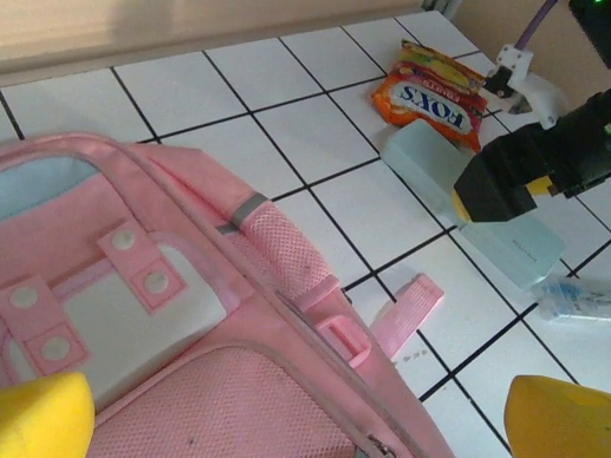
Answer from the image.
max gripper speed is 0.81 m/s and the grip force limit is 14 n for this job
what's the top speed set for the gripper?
0.81 m/s
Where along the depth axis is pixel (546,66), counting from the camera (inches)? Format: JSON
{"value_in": 26.0}
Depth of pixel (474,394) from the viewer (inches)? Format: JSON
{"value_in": 14.4}
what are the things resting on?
they're on a white tiled surface with dark grid lines.
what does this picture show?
a pink backpack lies on a white tiled surface near a pale blue case and an orange fox's packet, with robot gripper parts in view.
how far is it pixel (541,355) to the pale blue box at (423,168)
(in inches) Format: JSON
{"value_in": 7.8}
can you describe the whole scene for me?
a big pink backpack with straps and a mesh pocket takes up the left side of a white tiled surface. to the right there's a long pale blue case, an orange fox's packet and something in clear plastic at the edge. yellow gripper tips show at the bottom corners, and a black robot gripper reaches in from the right.
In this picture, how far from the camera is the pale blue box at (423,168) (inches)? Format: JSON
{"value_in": 18.1}
